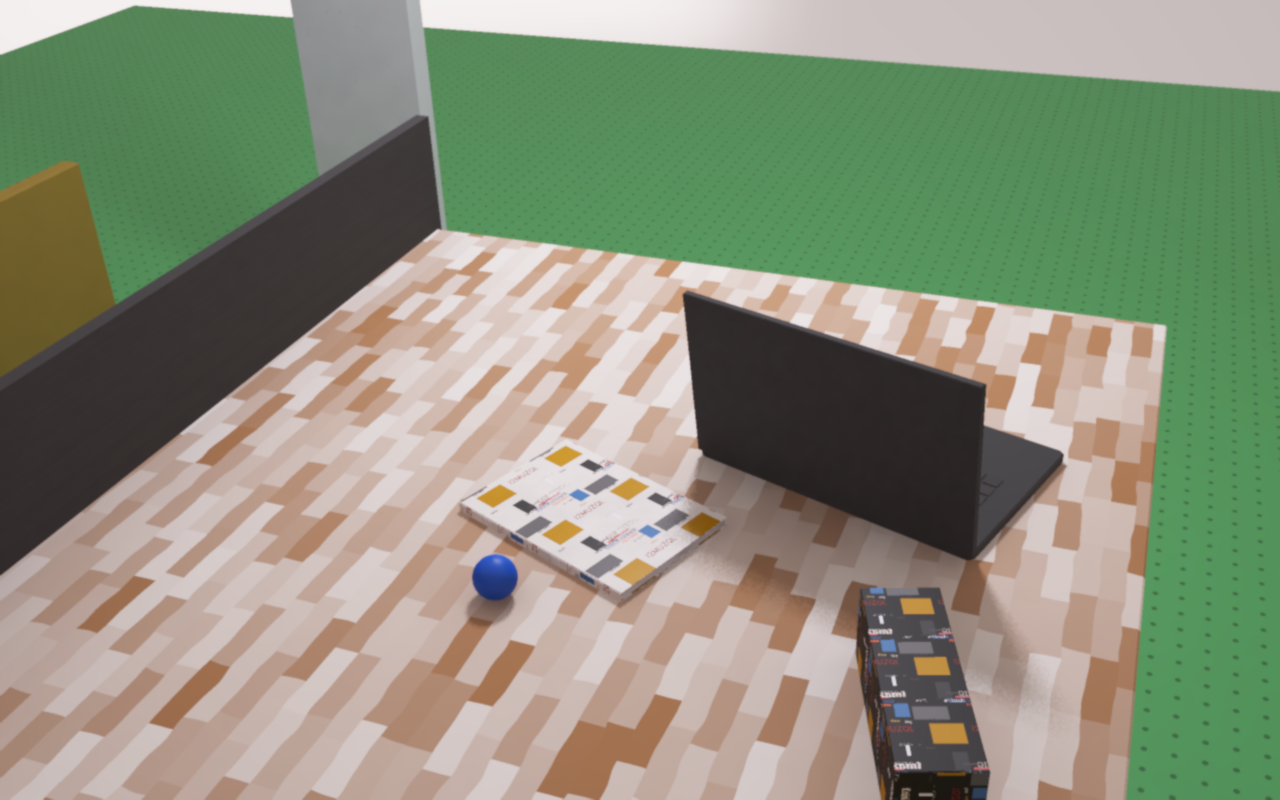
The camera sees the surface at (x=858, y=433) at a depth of 4.1 feet.
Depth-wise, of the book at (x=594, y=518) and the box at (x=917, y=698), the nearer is the box.
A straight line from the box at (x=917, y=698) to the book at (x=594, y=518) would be 1.4 feet long.
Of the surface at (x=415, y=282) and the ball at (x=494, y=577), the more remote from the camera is the surface at (x=415, y=282).
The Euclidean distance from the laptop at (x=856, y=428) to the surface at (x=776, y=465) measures 0.4 feet.
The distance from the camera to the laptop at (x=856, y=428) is 4.1 feet.
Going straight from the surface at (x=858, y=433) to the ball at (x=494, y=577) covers 1.2 feet.
